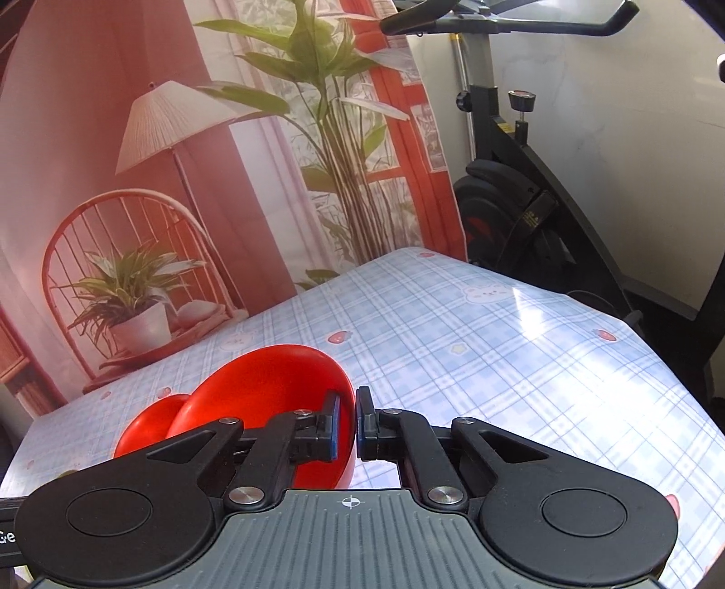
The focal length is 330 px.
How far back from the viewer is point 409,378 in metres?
0.31

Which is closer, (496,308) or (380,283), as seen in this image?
(496,308)

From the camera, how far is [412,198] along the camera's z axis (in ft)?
2.12

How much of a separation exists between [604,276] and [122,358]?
38.19 inches

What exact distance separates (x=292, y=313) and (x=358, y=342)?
158 millimetres

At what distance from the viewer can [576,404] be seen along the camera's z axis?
0.707 feet

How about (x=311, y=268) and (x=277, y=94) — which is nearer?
(x=277, y=94)

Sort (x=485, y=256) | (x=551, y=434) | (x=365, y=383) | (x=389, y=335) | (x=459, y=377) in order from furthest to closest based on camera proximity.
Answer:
1. (x=485, y=256)
2. (x=389, y=335)
3. (x=365, y=383)
4. (x=459, y=377)
5. (x=551, y=434)

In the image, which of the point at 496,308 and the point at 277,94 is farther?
the point at 277,94

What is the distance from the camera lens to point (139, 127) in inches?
17.64

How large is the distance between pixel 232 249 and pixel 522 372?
536 mm

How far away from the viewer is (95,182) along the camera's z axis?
46.1cm

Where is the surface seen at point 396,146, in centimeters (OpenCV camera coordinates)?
(9.8, -33.2, 59.9)

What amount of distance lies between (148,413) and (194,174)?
42.1 cm

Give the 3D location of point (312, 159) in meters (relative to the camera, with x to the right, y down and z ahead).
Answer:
(-0.063, -0.288, 0.576)

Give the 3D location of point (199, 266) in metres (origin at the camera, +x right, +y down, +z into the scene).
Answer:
(-0.282, -0.096, 0.603)

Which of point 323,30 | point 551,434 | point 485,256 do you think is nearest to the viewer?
point 551,434

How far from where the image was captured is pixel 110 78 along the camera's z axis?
381 mm

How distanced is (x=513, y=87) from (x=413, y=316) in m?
0.84

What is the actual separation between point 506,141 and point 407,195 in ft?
0.81

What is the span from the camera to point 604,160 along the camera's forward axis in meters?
0.58

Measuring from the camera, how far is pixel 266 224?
23.97 inches

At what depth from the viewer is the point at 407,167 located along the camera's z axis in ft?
2.04
